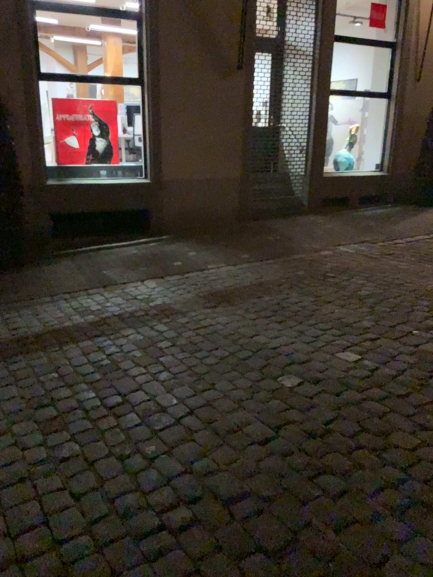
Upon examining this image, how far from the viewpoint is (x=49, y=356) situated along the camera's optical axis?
11.7 ft

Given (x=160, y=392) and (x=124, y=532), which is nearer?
(x=124, y=532)

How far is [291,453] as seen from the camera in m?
2.21

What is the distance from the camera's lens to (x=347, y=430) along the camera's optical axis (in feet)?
7.73

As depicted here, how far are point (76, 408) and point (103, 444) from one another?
17.7 inches

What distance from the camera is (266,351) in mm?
3379

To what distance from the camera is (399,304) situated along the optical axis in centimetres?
415

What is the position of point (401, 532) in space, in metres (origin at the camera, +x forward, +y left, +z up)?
(1.72, -0.66, -0.89)

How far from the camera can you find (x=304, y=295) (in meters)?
4.58

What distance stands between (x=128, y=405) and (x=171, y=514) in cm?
94

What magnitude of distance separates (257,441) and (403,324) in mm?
1906

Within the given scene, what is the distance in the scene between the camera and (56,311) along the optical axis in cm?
459

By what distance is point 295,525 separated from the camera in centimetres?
178

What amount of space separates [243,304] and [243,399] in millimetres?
1732

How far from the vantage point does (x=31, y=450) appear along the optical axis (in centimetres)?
238

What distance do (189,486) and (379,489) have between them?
78cm

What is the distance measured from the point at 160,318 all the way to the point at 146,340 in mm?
501

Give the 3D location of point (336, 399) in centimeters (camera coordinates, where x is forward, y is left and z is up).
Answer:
(267, -67, -65)

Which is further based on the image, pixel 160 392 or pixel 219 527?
pixel 160 392

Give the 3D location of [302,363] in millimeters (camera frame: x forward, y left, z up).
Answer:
(3166, -571, -533)
